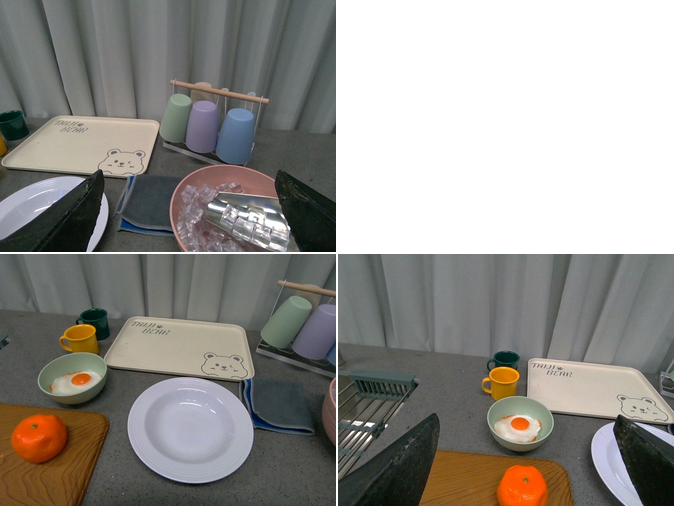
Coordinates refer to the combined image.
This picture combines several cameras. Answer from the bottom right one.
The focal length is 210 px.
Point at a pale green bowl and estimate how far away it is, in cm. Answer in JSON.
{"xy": [519, 446], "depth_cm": 37.6}
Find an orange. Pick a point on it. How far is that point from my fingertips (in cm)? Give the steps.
Where the fingertips would meet: pixel (526, 421), depth ≈ 10.2 cm
Orange: pixel (522, 486), depth ≈ 29.3 cm
Forward = object depth - fingertip depth = 29.3 - 10.2 = 19.1 cm
Right of the fingertips ≈ 1.3 cm
Down from the fingertips ≈ 12.7 cm
Straight-line distance = √(forward² + right² + down²) = √(19.1² + 1.3² + 12.7²) = 23.0 cm
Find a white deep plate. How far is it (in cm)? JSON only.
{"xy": [606, 457], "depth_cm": 38.9}
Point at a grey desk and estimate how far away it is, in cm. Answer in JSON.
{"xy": [448, 395], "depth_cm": 56.7}
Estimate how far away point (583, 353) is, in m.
0.732
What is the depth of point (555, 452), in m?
0.429
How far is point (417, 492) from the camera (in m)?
0.081
